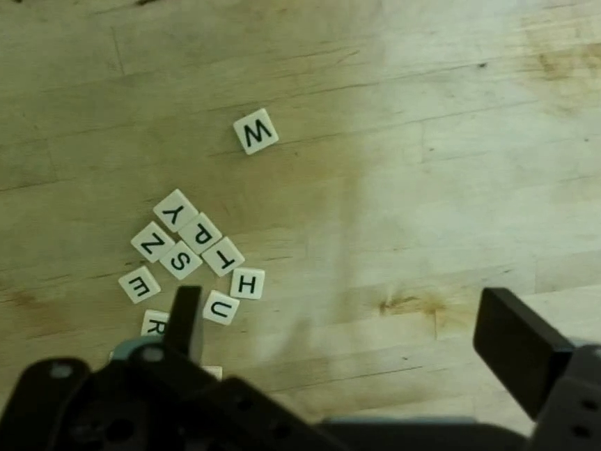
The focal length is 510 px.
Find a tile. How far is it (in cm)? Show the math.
Pixel: (177, 211)
Edge pixels: (164, 198), (186, 224)
Apparent span = sqrt((186 - 164)**2 + (224 - 198)**2) = 34 px
Actual span ~ 1.9 cm
Depth = focal length * actual span / apparent span = 510 * 1.9 / 34 = 28.5 cm
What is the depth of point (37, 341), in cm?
32.0
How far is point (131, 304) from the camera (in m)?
0.310
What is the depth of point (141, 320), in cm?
31.4
